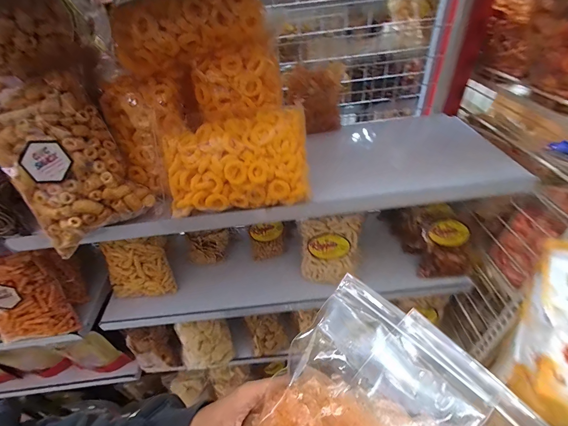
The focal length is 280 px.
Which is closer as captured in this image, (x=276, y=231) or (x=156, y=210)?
(x=156, y=210)

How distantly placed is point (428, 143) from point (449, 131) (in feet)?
0.24

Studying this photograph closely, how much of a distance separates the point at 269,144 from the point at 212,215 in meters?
0.15

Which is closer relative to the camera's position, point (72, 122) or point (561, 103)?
point (72, 122)

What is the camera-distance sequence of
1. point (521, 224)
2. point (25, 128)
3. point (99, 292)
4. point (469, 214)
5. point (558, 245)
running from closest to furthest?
point (25, 128), point (558, 245), point (521, 224), point (469, 214), point (99, 292)

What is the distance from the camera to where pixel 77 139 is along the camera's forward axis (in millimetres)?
385

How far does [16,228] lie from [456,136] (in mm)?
907

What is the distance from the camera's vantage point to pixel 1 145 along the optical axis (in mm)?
372

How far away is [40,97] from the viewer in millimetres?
375

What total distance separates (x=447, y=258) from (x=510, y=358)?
220 millimetres

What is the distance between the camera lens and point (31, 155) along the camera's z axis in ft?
1.19

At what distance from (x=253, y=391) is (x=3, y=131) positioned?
453 mm

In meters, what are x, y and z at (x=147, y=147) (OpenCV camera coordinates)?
(-0.213, -0.103, 0.437)

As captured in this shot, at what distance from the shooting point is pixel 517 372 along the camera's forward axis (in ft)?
1.62

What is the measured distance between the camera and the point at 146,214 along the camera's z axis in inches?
18.31

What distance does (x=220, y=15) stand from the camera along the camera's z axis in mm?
399

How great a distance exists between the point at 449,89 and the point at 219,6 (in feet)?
1.74

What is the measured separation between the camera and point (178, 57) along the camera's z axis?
433mm

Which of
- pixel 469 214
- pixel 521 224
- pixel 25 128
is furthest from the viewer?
pixel 469 214

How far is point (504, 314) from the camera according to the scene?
0.59m

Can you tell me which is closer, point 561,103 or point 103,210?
point 103,210

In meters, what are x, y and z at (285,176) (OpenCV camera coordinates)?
(0.002, -0.054, 0.419)

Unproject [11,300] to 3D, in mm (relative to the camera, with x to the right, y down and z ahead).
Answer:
(-584, 187, 599)
